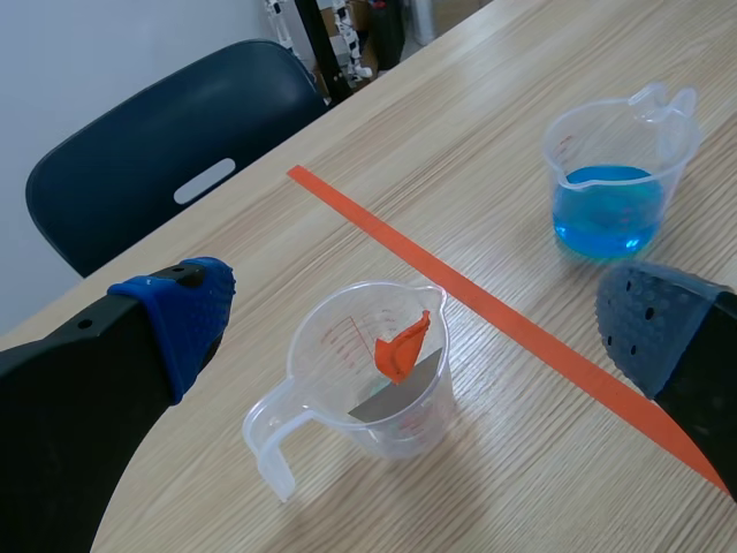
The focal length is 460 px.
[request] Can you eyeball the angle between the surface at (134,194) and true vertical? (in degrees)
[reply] 11
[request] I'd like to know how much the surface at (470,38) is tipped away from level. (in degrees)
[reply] 0
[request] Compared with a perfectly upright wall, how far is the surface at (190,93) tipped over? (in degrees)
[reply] 34
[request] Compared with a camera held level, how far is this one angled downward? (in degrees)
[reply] 47
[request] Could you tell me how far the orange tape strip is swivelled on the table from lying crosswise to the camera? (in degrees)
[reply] 52
